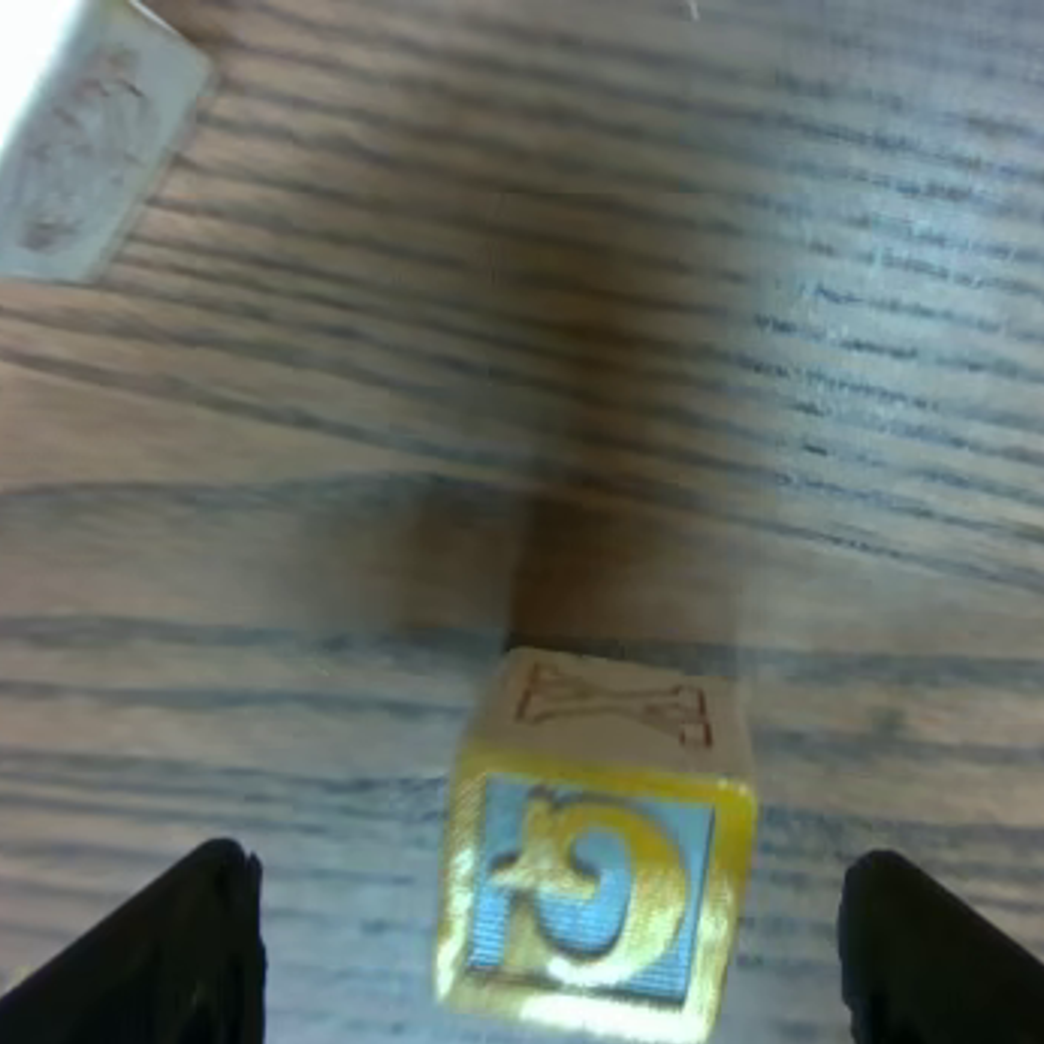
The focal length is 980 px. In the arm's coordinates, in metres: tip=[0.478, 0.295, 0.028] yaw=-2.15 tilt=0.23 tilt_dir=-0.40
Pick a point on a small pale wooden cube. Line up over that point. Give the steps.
Small pale wooden cube: pixel (598, 789)
Going straight down, the gripper lands at: (571, 896)
Offset right in the image ≈ 0.002 m
Offset up in the image ≈ 0.011 m
Image right, in the arm's axes = (cos(yaw), sin(yaw)) = (cos(-2.15), sin(-2.15)) = (-0.547, -0.837)
Image up, in the arm's axes = (-sin(yaw), cos(yaw)) = (0.837, -0.547)
Move = offset right × image right + offset up × image up = 0.002 × (-0.547, -0.837) + 0.011 × (0.837, -0.547) = (0.008, -0.008) m
Goal = tip + move = (0.478, 0.295) + (0.008, -0.008) = (0.486, 0.287) m
Length of the move = √(0.008² + (-0.008)²) = 0.011 m
Lined up before moving (within 0.02 m)? 0.011 < 0.02, so yes
